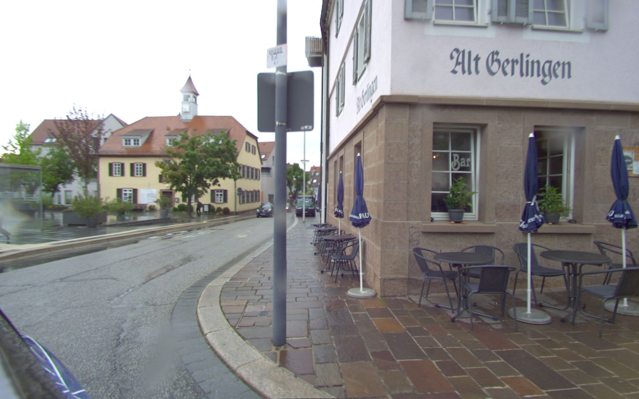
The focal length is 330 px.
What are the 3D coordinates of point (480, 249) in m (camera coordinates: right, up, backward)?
(2.45, -0.73, -4.90)

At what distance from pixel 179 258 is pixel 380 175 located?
7.27 metres

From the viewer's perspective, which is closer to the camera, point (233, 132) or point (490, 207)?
point (490, 207)

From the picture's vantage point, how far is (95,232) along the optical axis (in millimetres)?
17131

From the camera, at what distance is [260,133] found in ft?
11.0

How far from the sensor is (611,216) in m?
5.07

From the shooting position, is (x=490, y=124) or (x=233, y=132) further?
(x=233, y=132)

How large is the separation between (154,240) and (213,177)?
40.4 feet

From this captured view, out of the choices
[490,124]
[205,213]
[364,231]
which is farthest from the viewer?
[205,213]

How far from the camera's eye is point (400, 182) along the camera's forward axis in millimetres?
4820

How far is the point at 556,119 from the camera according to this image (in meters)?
4.97

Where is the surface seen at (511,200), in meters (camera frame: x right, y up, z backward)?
(2.93, -0.04, -4.95)

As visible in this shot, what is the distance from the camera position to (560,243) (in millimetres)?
4989

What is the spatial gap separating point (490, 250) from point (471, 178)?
122cm

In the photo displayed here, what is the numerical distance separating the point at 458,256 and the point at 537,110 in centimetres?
244

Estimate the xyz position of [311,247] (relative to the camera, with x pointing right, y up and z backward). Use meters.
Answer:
(-0.13, -1.72, -11.95)

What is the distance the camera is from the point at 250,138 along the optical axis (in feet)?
144

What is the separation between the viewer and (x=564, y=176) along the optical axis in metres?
5.44

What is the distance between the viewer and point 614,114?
16.6 feet

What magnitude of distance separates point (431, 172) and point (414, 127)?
2.26 feet

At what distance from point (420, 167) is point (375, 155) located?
2.71ft

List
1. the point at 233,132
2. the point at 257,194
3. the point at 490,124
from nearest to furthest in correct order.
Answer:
1. the point at 490,124
2. the point at 233,132
3. the point at 257,194

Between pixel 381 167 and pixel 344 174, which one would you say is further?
pixel 344 174
